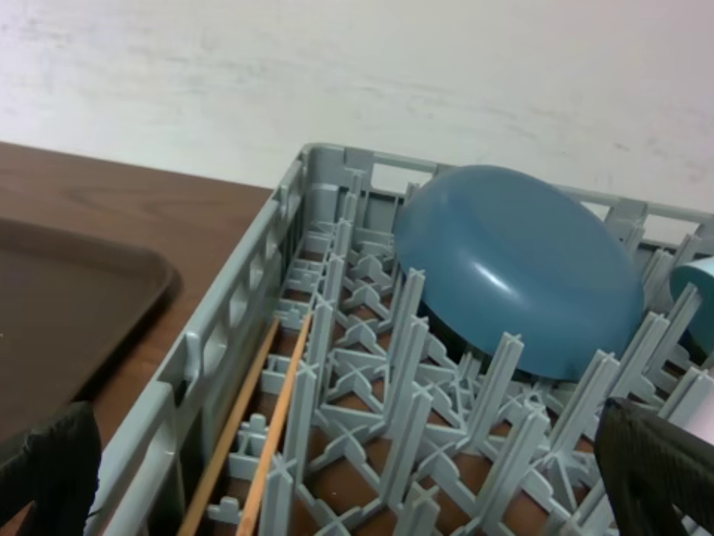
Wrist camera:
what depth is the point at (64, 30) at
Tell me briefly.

The estimated depth of the point at (64, 30) from the camera is 54.2 cm.

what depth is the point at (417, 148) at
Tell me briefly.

The estimated depth of the point at (417, 148) from the camera is 58.1 cm.

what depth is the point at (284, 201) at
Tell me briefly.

The estimated depth of the point at (284, 201) from the camera is 38.2 cm.

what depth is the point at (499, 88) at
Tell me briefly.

The estimated depth of the point at (499, 88) from the camera is 54.2 cm.

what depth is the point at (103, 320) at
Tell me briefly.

The estimated depth of the point at (103, 320) from the camera is 35.6 cm.

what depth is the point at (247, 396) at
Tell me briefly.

The estimated depth of the point at (247, 396) from the camera is 29.3 cm.

